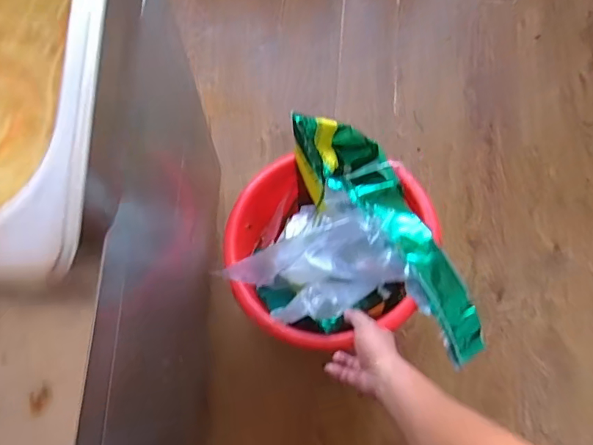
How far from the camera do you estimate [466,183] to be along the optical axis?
1150mm

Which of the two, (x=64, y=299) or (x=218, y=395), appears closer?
(x=64, y=299)

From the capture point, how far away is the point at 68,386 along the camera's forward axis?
28.6 centimetres

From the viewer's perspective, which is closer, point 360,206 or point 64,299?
point 64,299

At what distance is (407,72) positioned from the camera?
3.971ft

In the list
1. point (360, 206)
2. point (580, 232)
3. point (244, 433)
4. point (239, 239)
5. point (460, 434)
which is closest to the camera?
point (460, 434)

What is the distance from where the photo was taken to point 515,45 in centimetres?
124.4

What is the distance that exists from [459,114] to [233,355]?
77.6 cm

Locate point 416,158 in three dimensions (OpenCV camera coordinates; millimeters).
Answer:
(284, -151, 1169)

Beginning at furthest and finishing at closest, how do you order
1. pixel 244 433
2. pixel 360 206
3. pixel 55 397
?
pixel 244 433 > pixel 360 206 > pixel 55 397

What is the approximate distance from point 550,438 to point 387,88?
2.808 ft

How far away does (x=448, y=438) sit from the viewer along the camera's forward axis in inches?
17.81

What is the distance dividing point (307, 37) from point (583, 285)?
861 mm

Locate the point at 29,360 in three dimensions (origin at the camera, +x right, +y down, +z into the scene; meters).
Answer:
(-0.165, 0.085, 0.286)

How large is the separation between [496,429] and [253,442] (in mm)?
694

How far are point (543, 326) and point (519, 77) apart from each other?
602 mm

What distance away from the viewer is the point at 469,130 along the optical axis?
1182 millimetres

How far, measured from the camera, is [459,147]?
46.10 inches

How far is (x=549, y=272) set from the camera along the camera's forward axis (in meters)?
1.13

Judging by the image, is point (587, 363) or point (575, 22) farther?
point (575, 22)

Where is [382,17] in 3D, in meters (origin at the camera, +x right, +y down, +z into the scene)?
(0.216, -0.517, 1.235)

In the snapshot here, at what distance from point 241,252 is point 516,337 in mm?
651

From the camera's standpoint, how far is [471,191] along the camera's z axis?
3.763 feet
